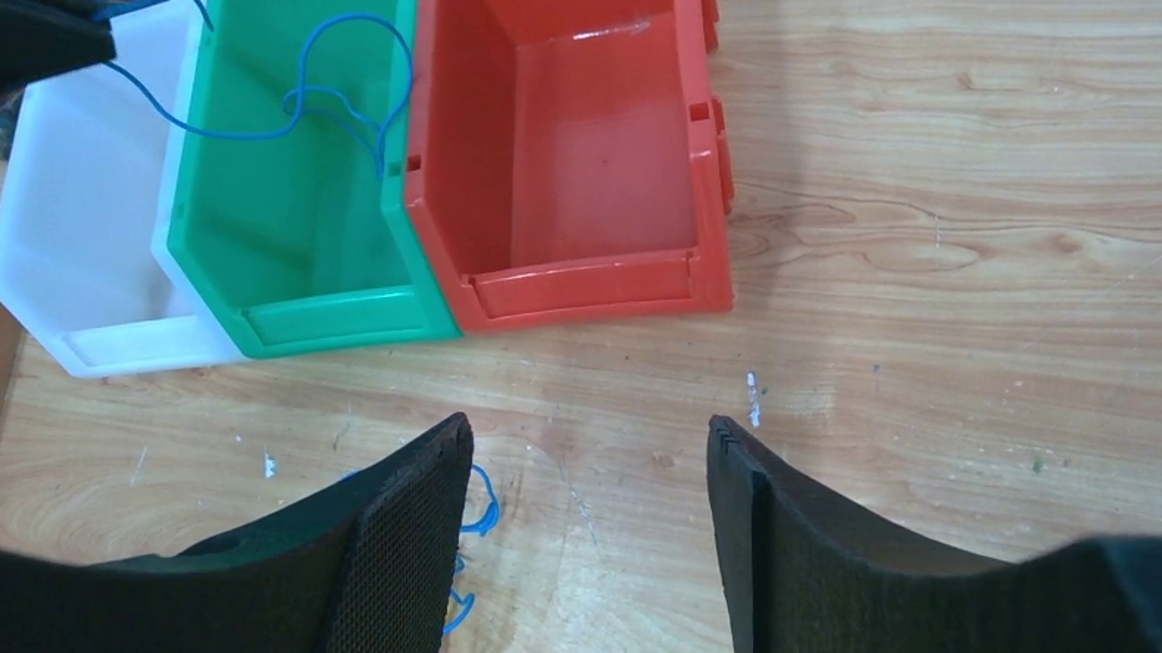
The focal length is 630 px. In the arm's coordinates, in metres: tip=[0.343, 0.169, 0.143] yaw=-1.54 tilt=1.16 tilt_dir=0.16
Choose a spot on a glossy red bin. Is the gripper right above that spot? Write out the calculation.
Glossy red bin: at (572, 190)
Where the gripper would land: (689, 476)
Gap right in the picture ≈ -0.054 m
Gap up in the picture ≈ 0.140 m
Picture right, in the arm's axes = (cos(yaw), sin(yaw)) = (cos(-1.54), sin(-1.54)) = (0.031, -1.000)
Picture up, in the arm's axes = (-sin(yaw), cos(yaw)) = (1.000, 0.031)
Move = gap right · picture right + gap up · picture up = -0.054 · (0.031, -1.000) + 0.140 · (1.000, 0.031) = (0.138, 0.058) m
New position = tip + move = (0.343, 0.169) + (0.138, 0.058) = (0.481, 0.227) m
Distance to move = √(0.138² + 0.058²) = 0.150 m
Lined up (within 0.02 m)? 0.150 ≥ 0.02, so no
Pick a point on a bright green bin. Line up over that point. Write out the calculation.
Bright green bin: at (294, 249)
Where the gripper would land: (689, 476)
Gap right in the picture ≈ -0.206 m
Gap up in the picture ≈ 0.121 m
Picture right, in the arm's axes = (cos(yaw), sin(yaw)) = (cos(-1.54), sin(-1.54)) = (0.031, -1.000)
Picture up, in the arm's axes = (-sin(yaw), cos(yaw)) = (1.000, 0.031)
Move = gap right · picture right + gap up · picture up = -0.206 · (0.031, -1.000) + 0.121 · (1.000, 0.031) = (0.115, 0.210) m
New position = tip + move = (0.343, 0.169) + (0.115, 0.210) = (0.458, 0.379) m
Distance to move = √(0.115² + 0.210²) = 0.239 m
Already lined up (within 0.02 m)? 0.239 ≥ 0.02, so no
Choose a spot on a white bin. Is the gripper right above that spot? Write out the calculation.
White bin: at (87, 243)
Where the gripper would land: (689, 476)
Gap right in the picture ≈ -0.326 m
Gap up in the picture ≈ 0.129 m
Picture right, in the arm's axes = (cos(yaw), sin(yaw)) = (cos(-1.54), sin(-1.54)) = (0.031, -1.000)
Picture up, in the arm's axes = (-sin(yaw), cos(yaw)) = (1.000, 0.031)
Move = gap right · picture right + gap up · picture up = -0.326 · (0.031, -1.000) + 0.129 · (1.000, 0.031) = (0.119, 0.330) m
New position = tip + move = (0.343, 0.169) + (0.119, 0.330) = (0.462, 0.499) m
Distance to move = √(0.119² + 0.330²) = 0.351 m
Lined up (within 0.02 m)? 0.351 ≥ 0.02, so no
